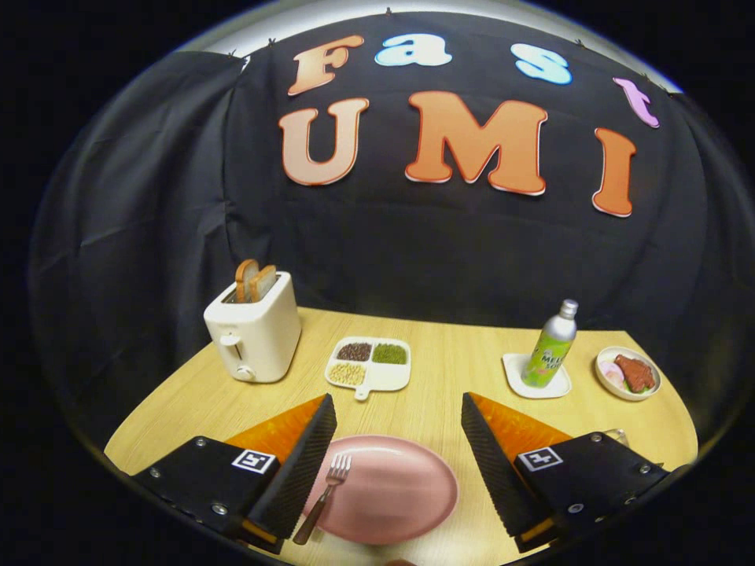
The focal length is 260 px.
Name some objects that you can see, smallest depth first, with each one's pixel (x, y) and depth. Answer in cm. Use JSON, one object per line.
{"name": "fork", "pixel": [339, 469], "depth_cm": 25.1}
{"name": "green bottle", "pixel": [557, 335], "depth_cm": 35.3}
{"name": "white toaster", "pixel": [257, 341], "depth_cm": 35.8}
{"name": "bread slice", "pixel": [245, 273], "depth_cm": 40.5}
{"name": "bread slice", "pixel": [262, 283], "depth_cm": 40.8}
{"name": "white divided tray", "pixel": [379, 376], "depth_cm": 44.1}
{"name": "orange letter", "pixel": [513, 130], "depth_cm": 46.5}
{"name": "orange letter", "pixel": [299, 167], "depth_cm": 63.8}

